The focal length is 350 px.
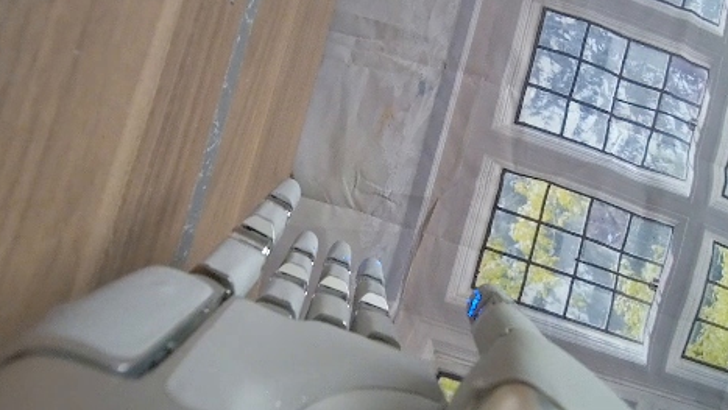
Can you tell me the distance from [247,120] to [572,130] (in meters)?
0.474

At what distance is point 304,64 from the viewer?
1.503 feet

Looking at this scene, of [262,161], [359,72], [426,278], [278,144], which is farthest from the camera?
[359,72]

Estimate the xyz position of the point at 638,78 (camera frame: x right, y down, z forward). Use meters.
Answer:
(0.414, -0.173, 0.562)

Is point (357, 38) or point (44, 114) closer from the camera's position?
point (44, 114)

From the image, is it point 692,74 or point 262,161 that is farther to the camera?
point 692,74

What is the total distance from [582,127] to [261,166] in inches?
18.51

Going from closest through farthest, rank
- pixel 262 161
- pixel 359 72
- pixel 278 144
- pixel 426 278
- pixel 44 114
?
pixel 44 114
pixel 262 161
pixel 278 144
pixel 426 278
pixel 359 72

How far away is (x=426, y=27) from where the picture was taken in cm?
55.5

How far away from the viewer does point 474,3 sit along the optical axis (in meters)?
0.561

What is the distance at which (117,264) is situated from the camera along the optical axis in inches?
6.73

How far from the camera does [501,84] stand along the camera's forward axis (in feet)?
1.775

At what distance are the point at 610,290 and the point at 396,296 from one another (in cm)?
31.6

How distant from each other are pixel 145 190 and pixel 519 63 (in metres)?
0.537

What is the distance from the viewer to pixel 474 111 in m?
0.534

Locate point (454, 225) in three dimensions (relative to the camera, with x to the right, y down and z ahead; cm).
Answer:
(13.0, 2.9, 50.8)

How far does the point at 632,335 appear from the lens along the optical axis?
1.690 ft

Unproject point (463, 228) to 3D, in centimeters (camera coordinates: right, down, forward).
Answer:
(14.4, 3.3, 50.7)

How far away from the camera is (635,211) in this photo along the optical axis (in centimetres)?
53.6

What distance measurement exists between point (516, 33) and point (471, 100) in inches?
4.64

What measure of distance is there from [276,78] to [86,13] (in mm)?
231

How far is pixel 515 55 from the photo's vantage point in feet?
1.800

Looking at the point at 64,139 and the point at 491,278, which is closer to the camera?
the point at 64,139
